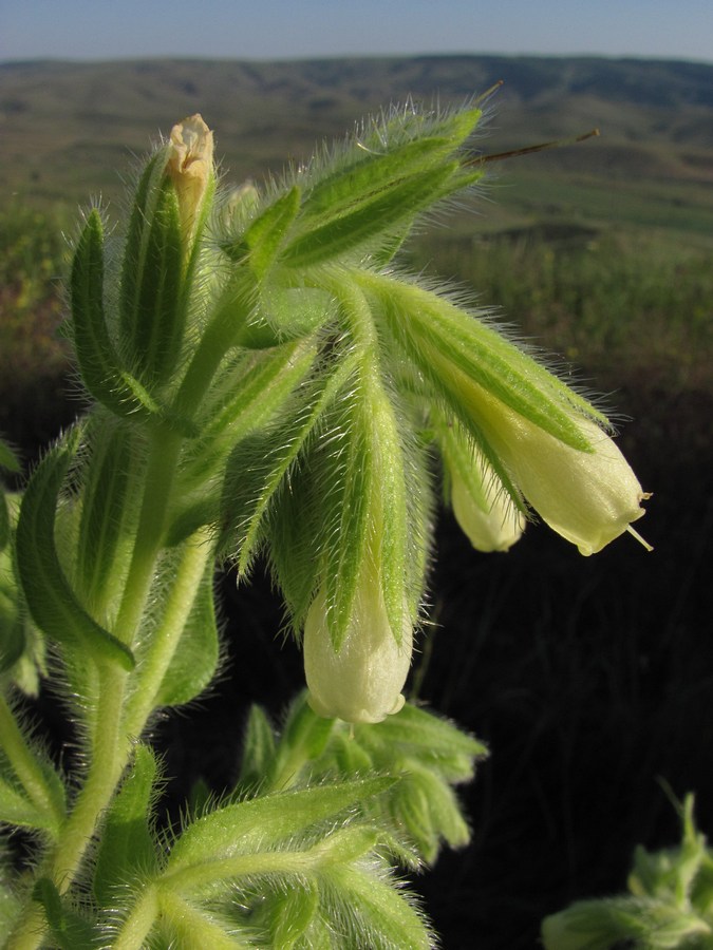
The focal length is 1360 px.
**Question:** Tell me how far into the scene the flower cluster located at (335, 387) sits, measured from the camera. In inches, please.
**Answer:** Somewhere near 3.7 in.

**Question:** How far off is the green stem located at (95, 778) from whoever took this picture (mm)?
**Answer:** The camera is 105 mm from the green stem located at (95, 778).

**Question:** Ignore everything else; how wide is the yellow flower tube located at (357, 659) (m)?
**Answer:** About 0.007 m, judging by the image.

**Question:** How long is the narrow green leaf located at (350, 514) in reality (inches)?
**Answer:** Roughly 0.7 in.

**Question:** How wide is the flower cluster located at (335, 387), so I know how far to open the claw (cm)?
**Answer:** roughly 3.5 cm

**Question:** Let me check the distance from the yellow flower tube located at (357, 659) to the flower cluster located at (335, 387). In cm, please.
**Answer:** They're about 1.9 cm apart.

